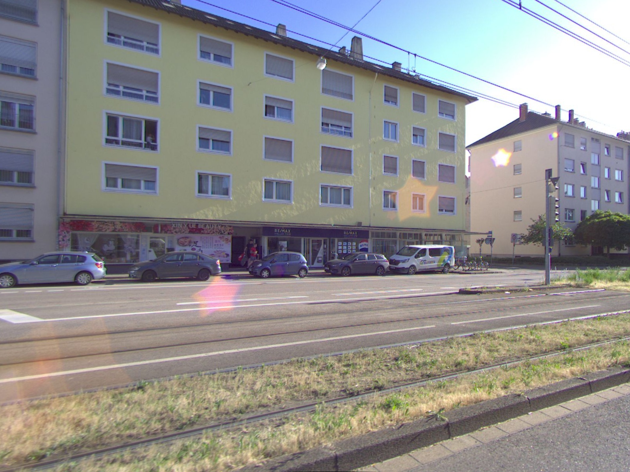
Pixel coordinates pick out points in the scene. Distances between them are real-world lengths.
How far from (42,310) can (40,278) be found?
352 inches

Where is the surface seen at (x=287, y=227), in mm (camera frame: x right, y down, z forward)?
(-1915, -597, 27622)

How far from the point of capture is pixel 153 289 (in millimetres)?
15301

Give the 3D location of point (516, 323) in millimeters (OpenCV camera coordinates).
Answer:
(3928, 1633, 7339)

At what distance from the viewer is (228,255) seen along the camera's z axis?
25.7 meters

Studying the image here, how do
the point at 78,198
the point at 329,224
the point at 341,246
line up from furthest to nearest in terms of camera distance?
the point at 341,246 > the point at 329,224 > the point at 78,198

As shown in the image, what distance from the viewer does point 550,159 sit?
4313 cm

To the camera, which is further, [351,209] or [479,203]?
[479,203]

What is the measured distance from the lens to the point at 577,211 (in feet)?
147

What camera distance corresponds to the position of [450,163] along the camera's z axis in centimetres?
3527

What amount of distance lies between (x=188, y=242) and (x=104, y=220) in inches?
181

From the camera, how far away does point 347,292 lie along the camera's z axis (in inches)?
509

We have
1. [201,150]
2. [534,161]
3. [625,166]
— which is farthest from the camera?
[625,166]

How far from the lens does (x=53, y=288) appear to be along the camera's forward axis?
51.9ft

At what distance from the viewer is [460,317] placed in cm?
793

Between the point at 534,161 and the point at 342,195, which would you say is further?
the point at 534,161

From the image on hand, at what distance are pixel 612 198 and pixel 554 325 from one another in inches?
2154

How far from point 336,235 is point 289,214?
158 inches

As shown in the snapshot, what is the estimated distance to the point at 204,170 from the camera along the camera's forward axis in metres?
25.2

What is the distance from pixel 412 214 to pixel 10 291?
2700 centimetres

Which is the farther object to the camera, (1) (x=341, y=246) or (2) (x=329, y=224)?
(1) (x=341, y=246)

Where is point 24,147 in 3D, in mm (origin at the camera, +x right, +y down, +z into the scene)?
(-15085, -4443, 21082)

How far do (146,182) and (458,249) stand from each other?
2664 centimetres
